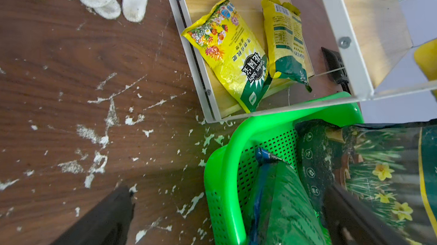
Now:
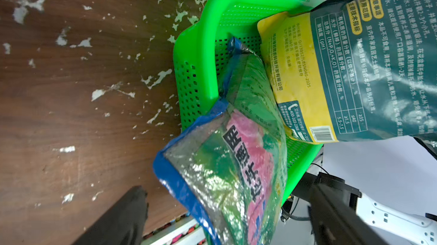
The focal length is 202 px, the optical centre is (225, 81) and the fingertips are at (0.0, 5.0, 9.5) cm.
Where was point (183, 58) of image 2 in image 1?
[212, 186]
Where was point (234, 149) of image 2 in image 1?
out of view
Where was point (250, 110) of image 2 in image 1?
[284, 243]
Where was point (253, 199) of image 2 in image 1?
out of view
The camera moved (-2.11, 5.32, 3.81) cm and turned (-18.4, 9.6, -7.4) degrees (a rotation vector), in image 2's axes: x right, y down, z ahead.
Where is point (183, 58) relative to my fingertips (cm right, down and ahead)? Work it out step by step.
In image 1: (212, 186)
Lens distortion: small, but non-square pixels can throw off triangulation
Estimated depth ≈ 21.0 cm
Right of the camera = (x - centre x) * depth / focal length = (183 - 225) * 21.0 / 202 = -4.4 cm
Down from the camera = (y - centre y) * depth / focal length = (58 - 81) * 21.0 / 202 = -2.4 cm
From the fingertips = (right, down, depth) - fingertips = (-4.4, -2.4, 21.0) - (0.0, 5.0, 9.5) = (-4.4, -7.4, 11.5) cm
Between the fingers? no
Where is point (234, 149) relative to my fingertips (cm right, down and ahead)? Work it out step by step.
In image 1: out of view, so can't triangulate
Estimated depth ≈ 13.6 cm
Right of the camera ≈ 0.6 cm
Down from the camera ≈ 4.3 cm
From the fingertips = (right, down, depth) - fingertips = (0.6, 4.3, 13.6) - (0.0, 5.0, 9.5) = (0.6, -0.7, 4.1) cm
Between the fingers? no
